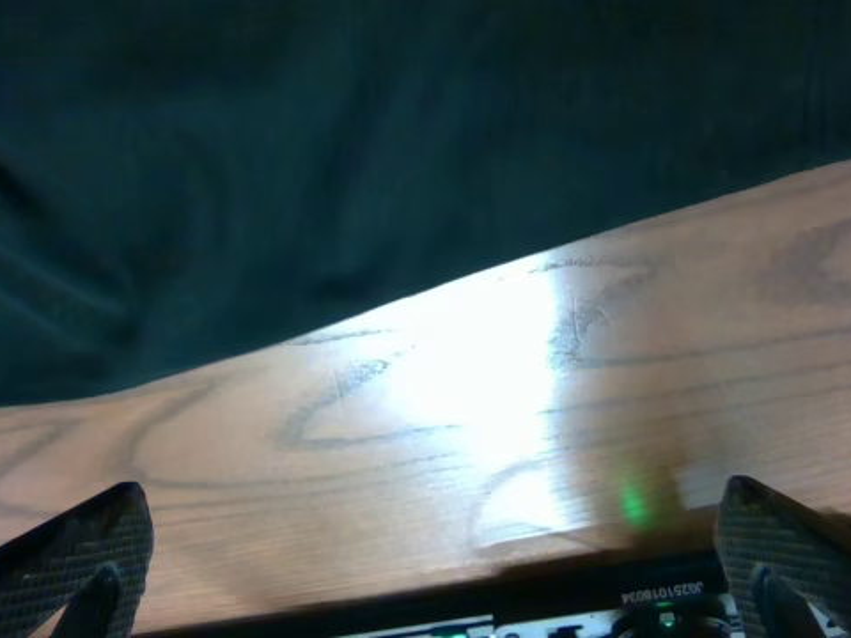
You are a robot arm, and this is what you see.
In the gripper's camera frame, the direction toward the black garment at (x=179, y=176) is up.
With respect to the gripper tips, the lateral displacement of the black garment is 0.086 m left.
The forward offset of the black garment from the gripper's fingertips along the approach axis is 0.125 m.
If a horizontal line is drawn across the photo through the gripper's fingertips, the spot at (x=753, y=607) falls below it.
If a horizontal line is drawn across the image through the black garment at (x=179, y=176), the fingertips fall below it.
